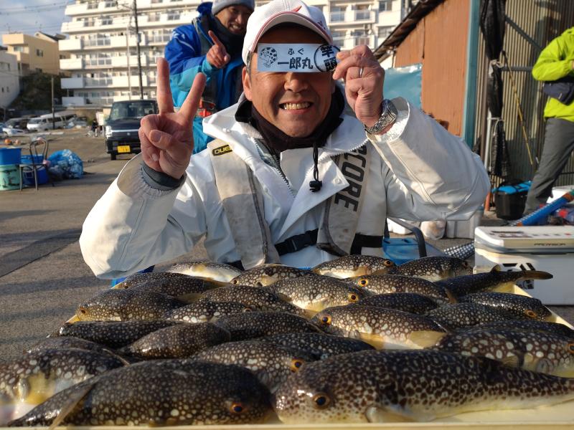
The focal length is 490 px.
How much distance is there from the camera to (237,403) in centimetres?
123

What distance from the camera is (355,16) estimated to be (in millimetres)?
55688

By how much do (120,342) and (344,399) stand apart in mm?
855

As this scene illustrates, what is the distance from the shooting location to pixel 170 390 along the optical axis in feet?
4.09

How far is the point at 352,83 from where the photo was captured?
2.14 metres

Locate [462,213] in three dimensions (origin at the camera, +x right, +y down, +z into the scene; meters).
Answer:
(0.97, -0.01, 2.69)

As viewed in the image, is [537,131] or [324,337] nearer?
[324,337]

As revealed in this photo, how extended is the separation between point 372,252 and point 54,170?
13.9 meters

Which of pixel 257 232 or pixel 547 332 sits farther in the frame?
pixel 257 232

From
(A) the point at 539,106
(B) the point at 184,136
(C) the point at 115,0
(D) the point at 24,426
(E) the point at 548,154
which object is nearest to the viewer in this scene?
(D) the point at 24,426

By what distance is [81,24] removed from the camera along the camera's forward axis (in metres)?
73.0

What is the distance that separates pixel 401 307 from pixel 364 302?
139 millimetres

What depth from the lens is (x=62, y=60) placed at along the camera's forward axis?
7275cm

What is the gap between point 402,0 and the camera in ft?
122

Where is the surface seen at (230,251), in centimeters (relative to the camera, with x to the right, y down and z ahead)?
(-34, 22, 289)

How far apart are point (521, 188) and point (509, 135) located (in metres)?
1.33

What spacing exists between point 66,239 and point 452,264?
6.97 m

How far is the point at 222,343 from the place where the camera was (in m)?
1.56

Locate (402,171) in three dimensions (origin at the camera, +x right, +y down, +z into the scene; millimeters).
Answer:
(577, -218, 2434)

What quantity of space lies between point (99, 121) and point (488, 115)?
49.3 meters

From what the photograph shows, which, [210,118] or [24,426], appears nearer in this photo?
[24,426]

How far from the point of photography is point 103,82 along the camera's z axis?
69875mm

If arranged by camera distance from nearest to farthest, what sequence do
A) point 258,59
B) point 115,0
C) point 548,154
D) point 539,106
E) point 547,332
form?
1. point 547,332
2. point 258,59
3. point 548,154
4. point 539,106
5. point 115,0
